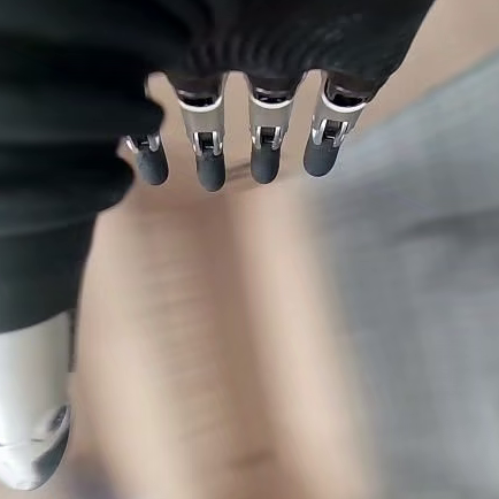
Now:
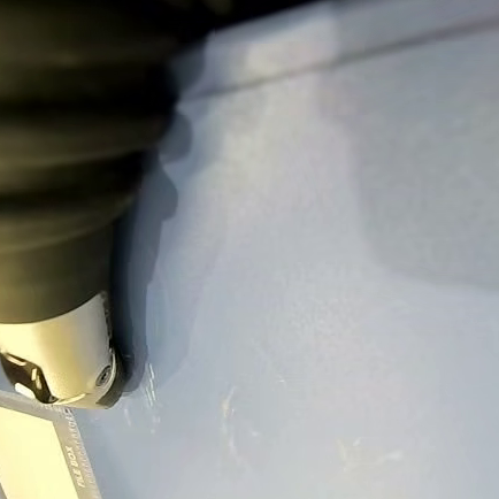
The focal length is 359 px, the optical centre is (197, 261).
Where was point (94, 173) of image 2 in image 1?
on the gripper
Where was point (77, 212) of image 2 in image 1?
on the gripper
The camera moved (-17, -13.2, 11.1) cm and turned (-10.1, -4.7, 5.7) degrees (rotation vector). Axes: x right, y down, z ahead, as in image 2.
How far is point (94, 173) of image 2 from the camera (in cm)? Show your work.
In image 1: it moves with the camera, so can't triangulate
Estimated depth ≈ 6.8 cm
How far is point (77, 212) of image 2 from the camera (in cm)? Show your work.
In image 1: it moves with the camera, so can't triangulate
Estimated depth ≈ 7.4 cm
